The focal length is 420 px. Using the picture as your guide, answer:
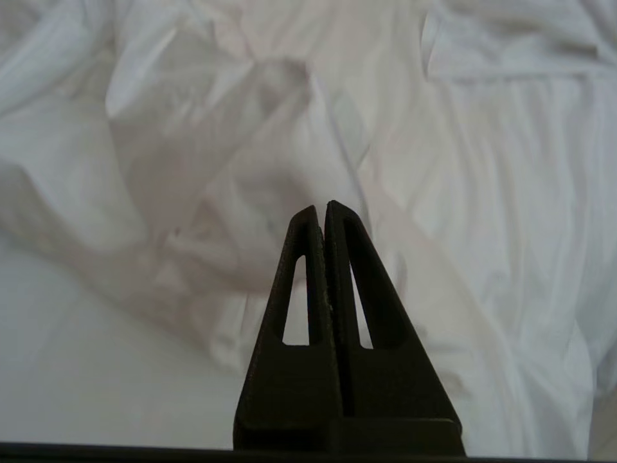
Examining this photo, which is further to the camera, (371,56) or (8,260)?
(371,56)

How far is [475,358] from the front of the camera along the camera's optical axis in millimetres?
298

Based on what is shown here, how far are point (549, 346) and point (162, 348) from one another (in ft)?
1.236

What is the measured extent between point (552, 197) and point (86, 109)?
0.491 m

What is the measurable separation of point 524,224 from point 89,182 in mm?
437

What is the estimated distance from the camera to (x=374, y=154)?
0.479 metres

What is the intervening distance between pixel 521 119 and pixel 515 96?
46mm

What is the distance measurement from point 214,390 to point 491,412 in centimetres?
22.1

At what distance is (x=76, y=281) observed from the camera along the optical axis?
40.2 cm

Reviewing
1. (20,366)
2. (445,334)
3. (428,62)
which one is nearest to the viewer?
(445,334)

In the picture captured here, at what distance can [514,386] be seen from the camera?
385 millimetres

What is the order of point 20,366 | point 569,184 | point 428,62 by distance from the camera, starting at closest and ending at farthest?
1. point 20,366
2. point 569,184
3. point 428,62

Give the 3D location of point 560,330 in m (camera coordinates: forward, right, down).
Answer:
(0.430, 0.254, 0.100)

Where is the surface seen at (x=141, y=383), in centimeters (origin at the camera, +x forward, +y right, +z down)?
(35.3, -14.7, 13.3)

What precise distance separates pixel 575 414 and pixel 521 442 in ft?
0.412

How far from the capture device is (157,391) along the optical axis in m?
0.352

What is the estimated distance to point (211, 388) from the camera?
360 millimetres

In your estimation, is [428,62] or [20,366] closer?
[20,366]

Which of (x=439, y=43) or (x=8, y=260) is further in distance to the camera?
(x=439, y=43)

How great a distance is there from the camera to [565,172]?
49.0 centimetres

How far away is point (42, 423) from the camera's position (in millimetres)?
330

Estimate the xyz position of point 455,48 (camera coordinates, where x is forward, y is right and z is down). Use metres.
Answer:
(0.602, 0.207, -0.259)
